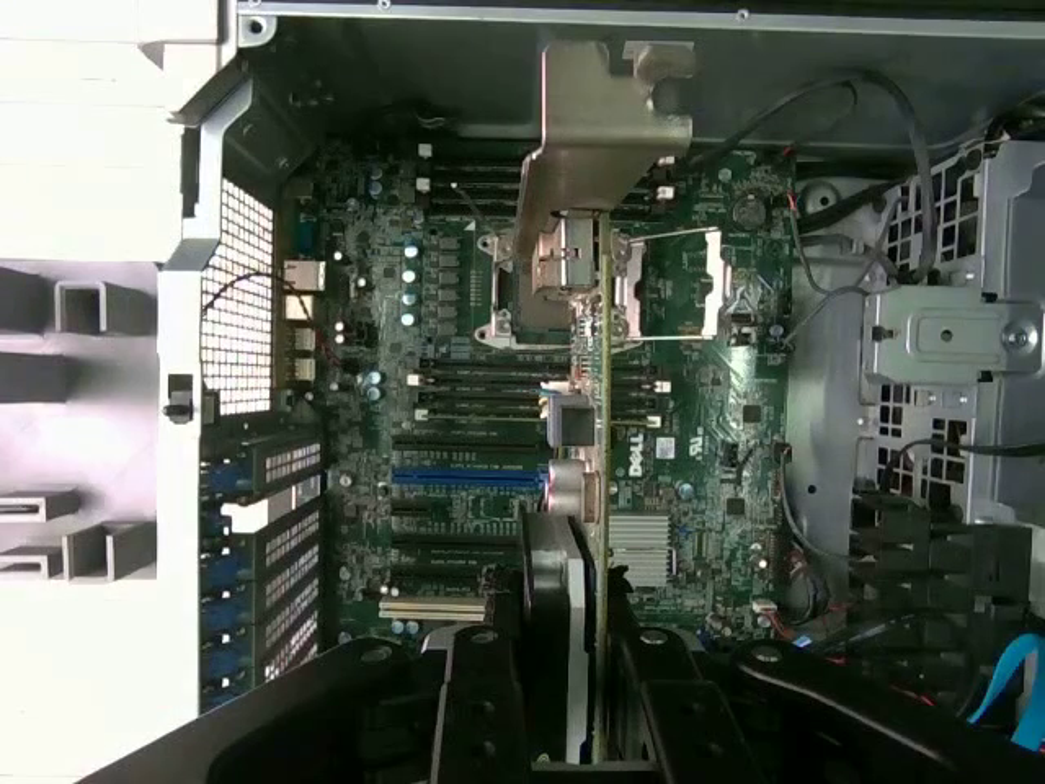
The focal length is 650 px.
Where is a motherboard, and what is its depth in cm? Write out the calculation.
Location: (441, 374)
Edges: (302, 391), (785, 402)
Size in the image = sqrt((785 - 302)^2 + (402 - 391)^2) = 483 px
Real size: about 29.4 cm
Depth = focal length * real size / size in the image = 650 * 29.4 / 483 = 39.6 cm
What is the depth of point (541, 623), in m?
0.122
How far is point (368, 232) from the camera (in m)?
0.391
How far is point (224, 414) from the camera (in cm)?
30.0
